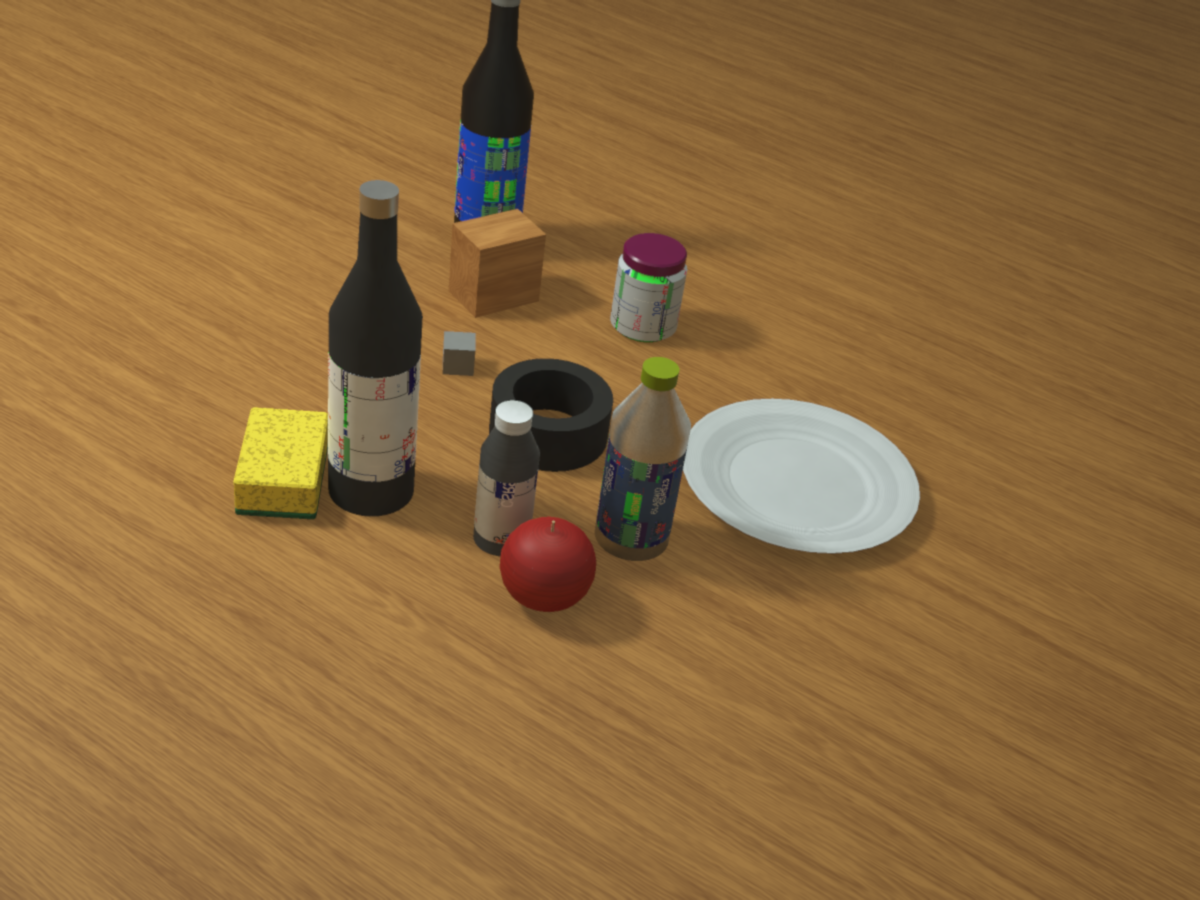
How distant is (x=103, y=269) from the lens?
153.8 centimetres

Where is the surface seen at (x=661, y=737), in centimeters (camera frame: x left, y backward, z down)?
(-4.7, -112.9, 22.0)

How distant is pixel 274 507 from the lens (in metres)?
1.263

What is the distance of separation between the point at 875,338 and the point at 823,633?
475 mm

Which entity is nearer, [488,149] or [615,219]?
[488,149]

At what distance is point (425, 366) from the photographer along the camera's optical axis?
1.470 metres

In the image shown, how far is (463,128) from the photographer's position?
1.561m

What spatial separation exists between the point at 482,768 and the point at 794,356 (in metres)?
0.651

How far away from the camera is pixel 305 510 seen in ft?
4.156

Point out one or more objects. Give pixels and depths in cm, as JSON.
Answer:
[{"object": "block", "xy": [496, 262], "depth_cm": 151.9}]

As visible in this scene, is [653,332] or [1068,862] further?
[653,332]

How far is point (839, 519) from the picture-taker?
1.352 metres

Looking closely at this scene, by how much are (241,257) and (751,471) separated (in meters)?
0.608

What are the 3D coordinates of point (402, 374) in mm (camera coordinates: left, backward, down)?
(161, -1204, -62)

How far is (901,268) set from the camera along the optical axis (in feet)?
5.690

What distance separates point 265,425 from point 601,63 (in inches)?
38.96

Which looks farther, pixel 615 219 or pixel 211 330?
pixel 615 219

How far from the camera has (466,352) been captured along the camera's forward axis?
1448 millimetres
